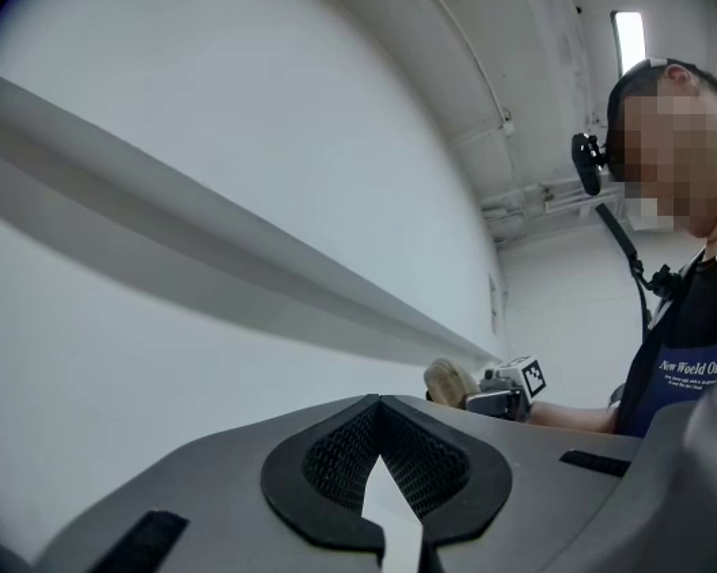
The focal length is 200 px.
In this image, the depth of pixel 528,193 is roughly 6 feet.
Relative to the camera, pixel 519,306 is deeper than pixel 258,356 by 6 feet.
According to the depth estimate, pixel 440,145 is 4 feet from the camera.
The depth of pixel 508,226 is 8 feet.
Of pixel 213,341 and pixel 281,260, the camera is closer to pixel 213,341.
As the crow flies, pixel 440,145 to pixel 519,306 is 7 feet.
